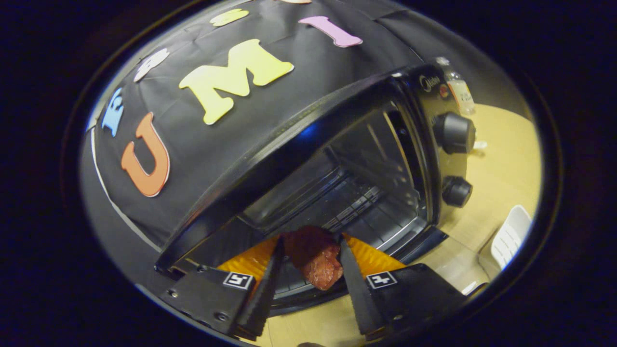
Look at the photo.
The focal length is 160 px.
How far back from the lens is the toaster oven seen at 308,145?
1: 4 cm
2: 6 cm
2: 6 cm
Does the camera see the surface at 330,166 from a shorter distance than the surface at 419,200?
1: No
2: Yes
1: No
Which one is closer up, the surface at 255,282 or the surface at 367,217?
1: the surface at 367,217
2: the surface at 255,282
2: the surface at 255,282
How much further from the lens than the surface at 419,149 is the surface at 391,200?
1: 10 cm
2: 22 cm
1: 10 cm
Depth to the surface at 375,263, please.
1: 83 cm
2: 8 cm
3: 38 cm
4: 18 cm
2: 8 cm
